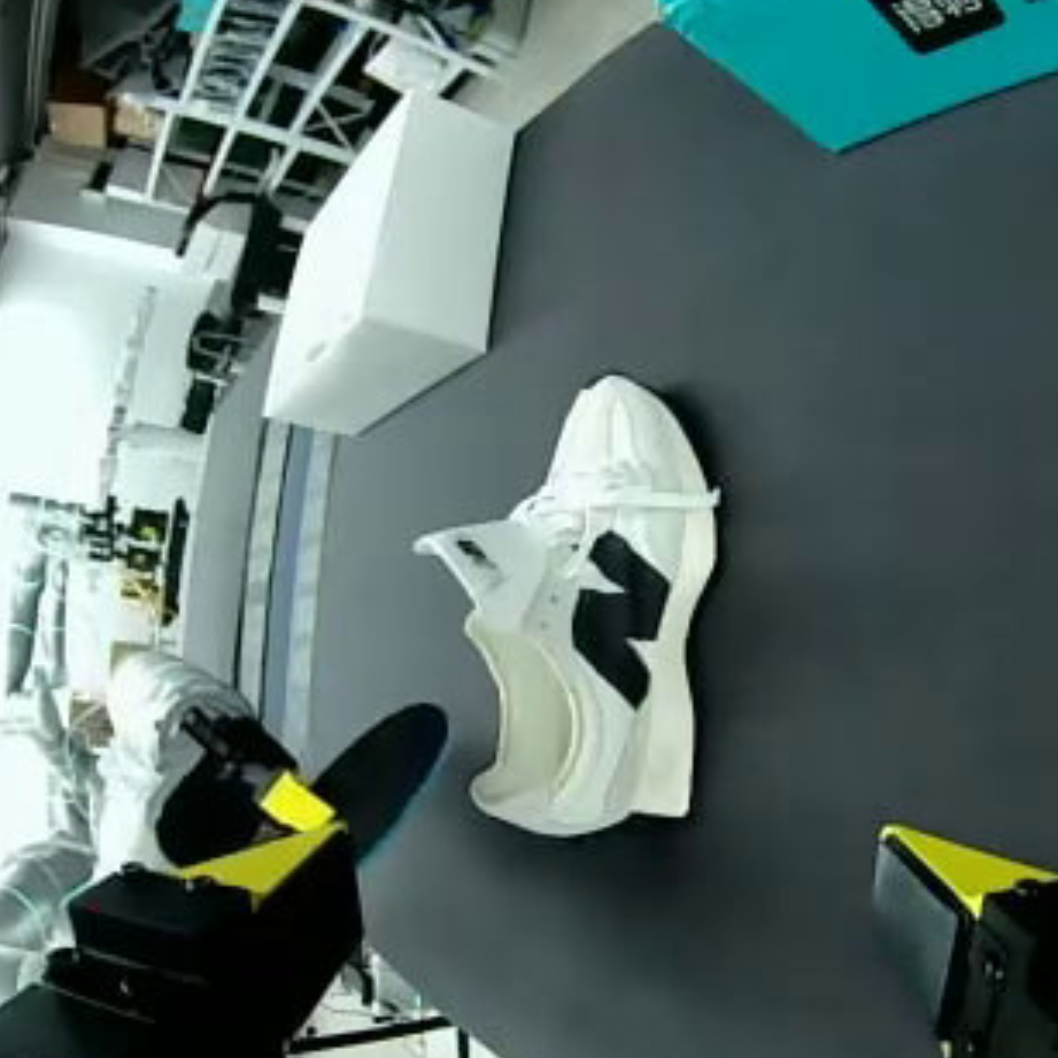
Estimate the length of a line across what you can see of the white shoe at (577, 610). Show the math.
Physical size: about 14.5 cm
Opposite edges: (469, 635), (708, 582)
Size in the image = sqrt((708 - 469)^2 + (635 - 582)^2) = 245 px
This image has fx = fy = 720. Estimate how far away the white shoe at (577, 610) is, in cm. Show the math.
Distance = focal length * physical size / size in the image = 720 * 14.5 / 245 = 42.6 cm
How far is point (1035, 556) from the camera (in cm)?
28.8
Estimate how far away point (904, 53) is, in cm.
29.0
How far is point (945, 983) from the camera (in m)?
0.08
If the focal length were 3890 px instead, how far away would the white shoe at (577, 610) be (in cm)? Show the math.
Distance = focal length * physical size / size in the image = 3890 * 14.5 / 245 = 230.2 cm
